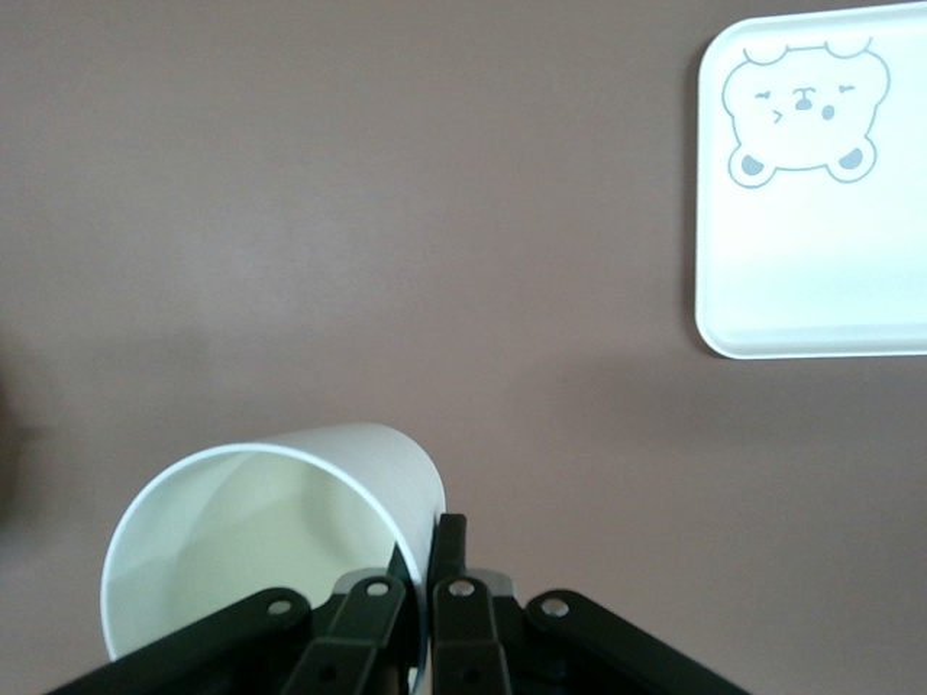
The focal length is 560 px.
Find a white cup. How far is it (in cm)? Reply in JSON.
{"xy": [294, 510], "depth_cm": 19.8}
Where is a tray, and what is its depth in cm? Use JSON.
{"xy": [813, 223], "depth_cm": 37.9}
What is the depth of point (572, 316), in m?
0.41
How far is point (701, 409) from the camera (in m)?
0.41
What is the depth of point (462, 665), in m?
0.09
